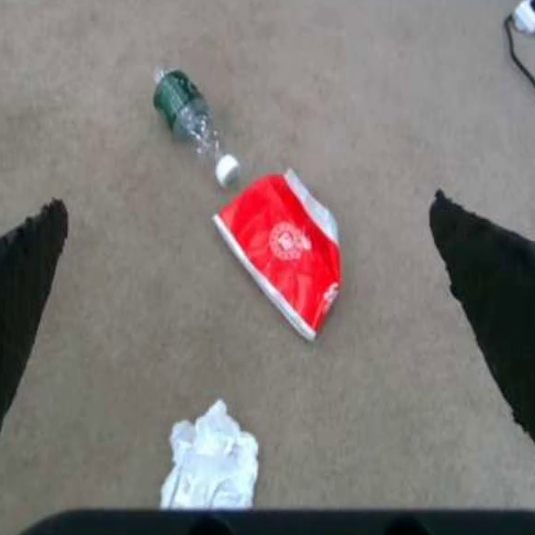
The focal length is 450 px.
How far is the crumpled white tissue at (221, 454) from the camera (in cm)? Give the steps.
True size ≈ 7.9 cm
Opposite edges: (172, 454), (257, 454)
Size in pixels = 257 - 172 = 85 px
Distance from the camera = focal length × true size / size in pixels = 450 × 7.9 / 85 = 41.8 cm
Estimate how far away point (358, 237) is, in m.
0.591
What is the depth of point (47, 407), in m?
0.438
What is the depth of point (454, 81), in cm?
81.3
